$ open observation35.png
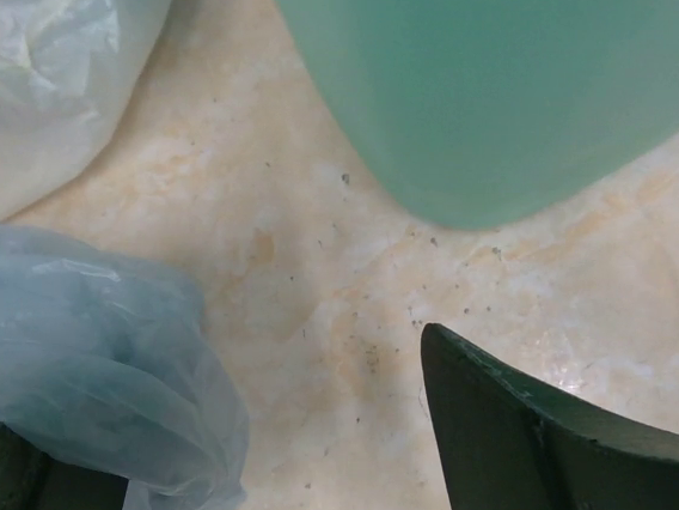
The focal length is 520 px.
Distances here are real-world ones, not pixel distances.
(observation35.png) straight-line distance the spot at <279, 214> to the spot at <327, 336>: 70 mm
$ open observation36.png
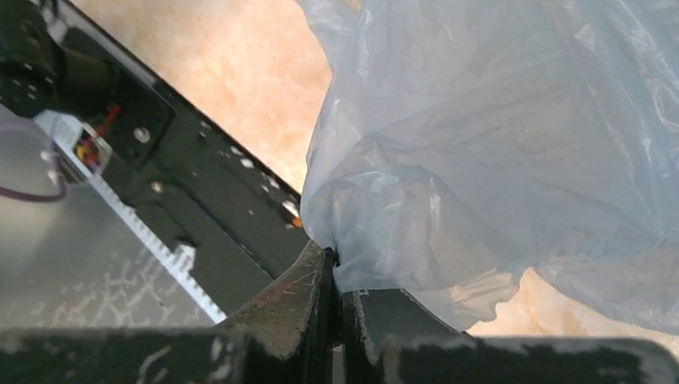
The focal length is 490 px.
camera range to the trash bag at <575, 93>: 238 mm
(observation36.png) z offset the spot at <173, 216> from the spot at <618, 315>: 170 mm
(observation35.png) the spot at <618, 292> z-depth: 242 mm
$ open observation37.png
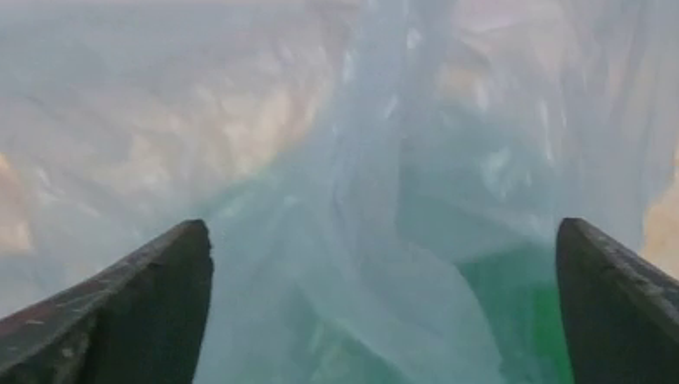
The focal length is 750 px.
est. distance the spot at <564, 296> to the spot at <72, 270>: 465 mm
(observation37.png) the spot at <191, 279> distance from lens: 137 mm
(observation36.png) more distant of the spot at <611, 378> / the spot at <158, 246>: The spot at <158, 246>
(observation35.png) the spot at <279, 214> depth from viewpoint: 275 mm
